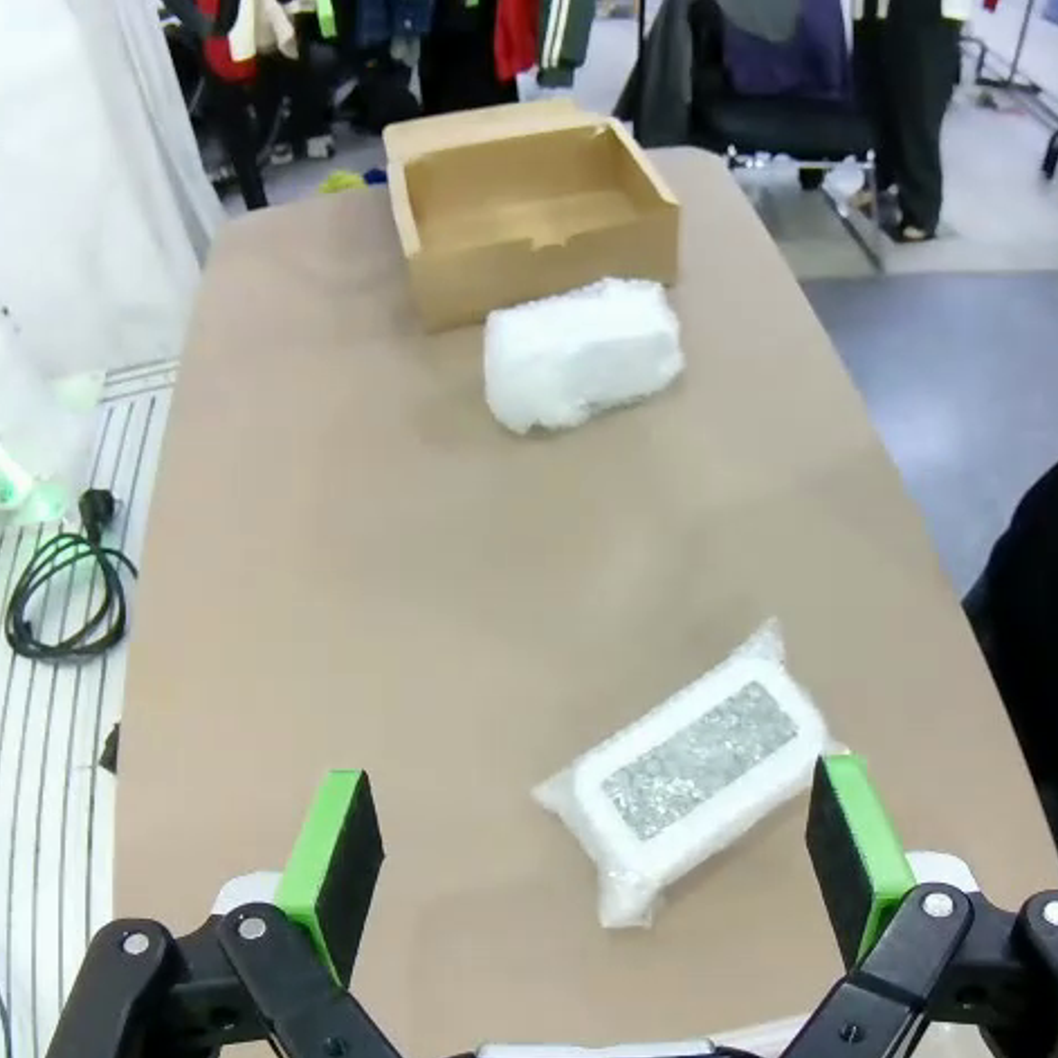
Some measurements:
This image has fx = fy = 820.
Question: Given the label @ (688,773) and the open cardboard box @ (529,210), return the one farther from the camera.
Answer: open cardboard box

